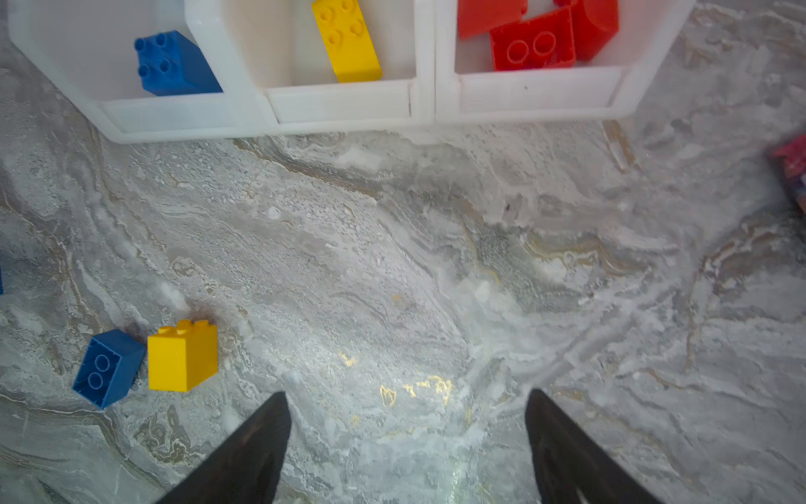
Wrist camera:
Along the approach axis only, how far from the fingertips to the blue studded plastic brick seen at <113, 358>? 11.0 cm
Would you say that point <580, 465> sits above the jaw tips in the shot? No
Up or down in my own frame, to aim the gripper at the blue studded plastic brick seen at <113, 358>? Down
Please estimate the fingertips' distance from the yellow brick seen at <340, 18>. 22.7 cm
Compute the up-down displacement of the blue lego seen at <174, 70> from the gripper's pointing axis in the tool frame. Up by 10.0 cm
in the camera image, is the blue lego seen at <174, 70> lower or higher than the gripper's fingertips Higher
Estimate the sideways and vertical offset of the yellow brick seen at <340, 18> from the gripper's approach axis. Left by 4.2 cm; up by 13.1 cm
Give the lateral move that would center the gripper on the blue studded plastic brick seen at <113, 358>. Left by 23.9 cm
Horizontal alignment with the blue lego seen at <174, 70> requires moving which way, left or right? Left
